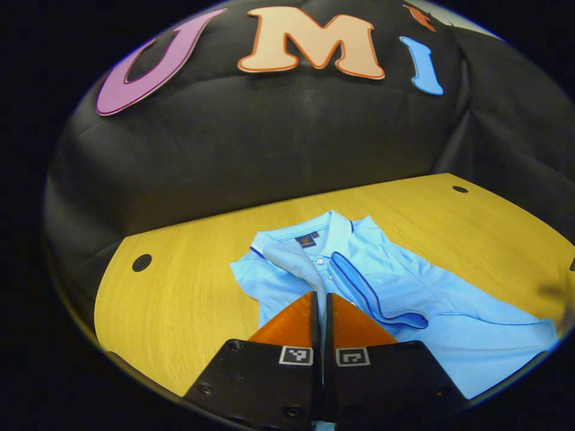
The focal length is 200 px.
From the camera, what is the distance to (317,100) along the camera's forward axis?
12.84 inches

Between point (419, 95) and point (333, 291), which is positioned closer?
point (333, 291)

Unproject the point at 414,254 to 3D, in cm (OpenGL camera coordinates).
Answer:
(16.8, -6.0, -21.2)

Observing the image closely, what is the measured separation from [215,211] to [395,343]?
1.355 ft

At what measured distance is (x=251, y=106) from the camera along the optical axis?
12.12 inches

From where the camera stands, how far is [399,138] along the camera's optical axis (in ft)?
1.357

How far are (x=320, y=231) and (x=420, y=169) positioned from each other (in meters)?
0.460

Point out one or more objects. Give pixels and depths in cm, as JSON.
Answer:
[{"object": "wooden table", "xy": [194, 311], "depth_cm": 18.8}, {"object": "light blue polo shirt", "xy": [415, 299], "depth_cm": 15.2}]

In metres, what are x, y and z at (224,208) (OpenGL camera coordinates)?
(-0.140, 0.019, -0.409)

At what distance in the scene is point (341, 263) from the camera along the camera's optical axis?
21.7 cm

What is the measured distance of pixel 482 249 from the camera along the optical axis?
0.187 m

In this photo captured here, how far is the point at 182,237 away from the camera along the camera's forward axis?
1.128 ft

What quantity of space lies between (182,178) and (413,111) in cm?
60.1

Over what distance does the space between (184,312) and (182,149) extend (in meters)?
0.313

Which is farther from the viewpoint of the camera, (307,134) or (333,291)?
(307,134)

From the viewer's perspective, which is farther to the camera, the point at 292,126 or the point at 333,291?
the point at 292,126

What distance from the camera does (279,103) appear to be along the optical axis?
316mm

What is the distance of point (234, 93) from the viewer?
0.282 m
